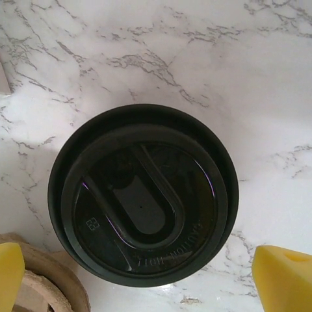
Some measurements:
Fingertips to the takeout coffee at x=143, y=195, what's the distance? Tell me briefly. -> 2.4 centimetres.
